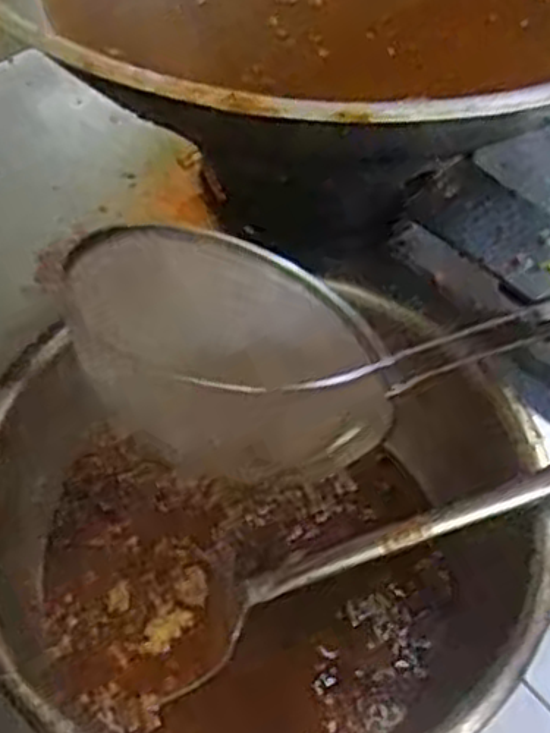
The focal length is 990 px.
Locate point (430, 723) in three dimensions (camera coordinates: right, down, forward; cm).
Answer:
(10.6, 24.3, 66.4)

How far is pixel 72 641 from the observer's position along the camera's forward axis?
667 mm

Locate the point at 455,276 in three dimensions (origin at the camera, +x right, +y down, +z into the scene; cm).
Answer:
(16.0, -8.0, 88.4)

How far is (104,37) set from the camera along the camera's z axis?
2.560ft

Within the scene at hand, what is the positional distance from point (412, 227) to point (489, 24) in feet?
0.632

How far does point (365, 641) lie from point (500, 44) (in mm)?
444

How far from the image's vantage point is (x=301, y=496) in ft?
2.453

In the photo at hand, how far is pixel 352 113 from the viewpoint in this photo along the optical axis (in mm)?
516

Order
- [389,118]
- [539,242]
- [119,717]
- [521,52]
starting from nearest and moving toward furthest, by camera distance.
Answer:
[389,118] < [119,717] < [521,52] < [539,242]

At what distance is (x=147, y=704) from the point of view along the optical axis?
65.8 centimetres

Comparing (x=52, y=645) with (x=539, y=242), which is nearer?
(x=52, y=645)

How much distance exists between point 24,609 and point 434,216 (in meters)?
0.470

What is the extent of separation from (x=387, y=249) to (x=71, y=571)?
40.5 cm

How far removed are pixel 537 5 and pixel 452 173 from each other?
152 mm

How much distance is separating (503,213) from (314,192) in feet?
0.549

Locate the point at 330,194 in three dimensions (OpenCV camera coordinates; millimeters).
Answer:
(50, -154, 890)

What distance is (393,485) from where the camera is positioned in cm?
75.5

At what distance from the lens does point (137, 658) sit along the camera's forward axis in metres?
0.668

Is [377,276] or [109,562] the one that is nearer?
[109,562]

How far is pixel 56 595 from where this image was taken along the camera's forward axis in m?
0.691

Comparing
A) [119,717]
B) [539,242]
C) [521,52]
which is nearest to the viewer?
[119,717]

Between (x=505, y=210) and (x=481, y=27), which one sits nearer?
(x=481, y=27)

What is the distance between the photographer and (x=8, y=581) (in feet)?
2.253
